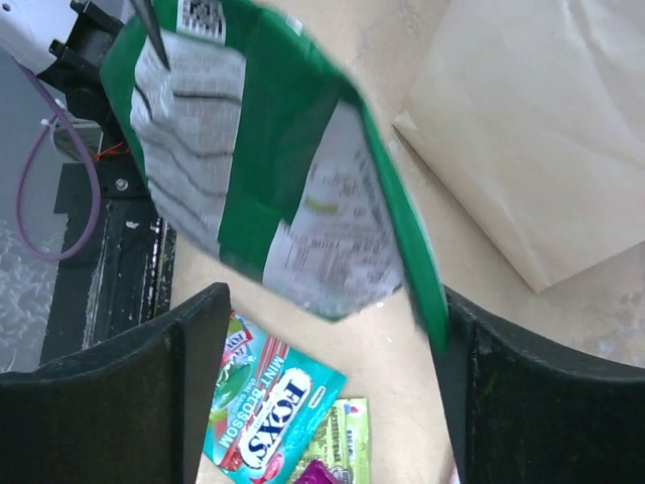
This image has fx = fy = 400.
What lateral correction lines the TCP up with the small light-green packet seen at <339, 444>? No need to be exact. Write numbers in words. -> Right by one centimetre.
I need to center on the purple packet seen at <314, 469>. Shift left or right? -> Left.
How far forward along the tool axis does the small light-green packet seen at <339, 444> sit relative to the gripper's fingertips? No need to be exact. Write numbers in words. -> One centimetre.
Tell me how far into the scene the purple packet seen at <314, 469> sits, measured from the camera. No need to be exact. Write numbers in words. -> Thirty-five centimetres.
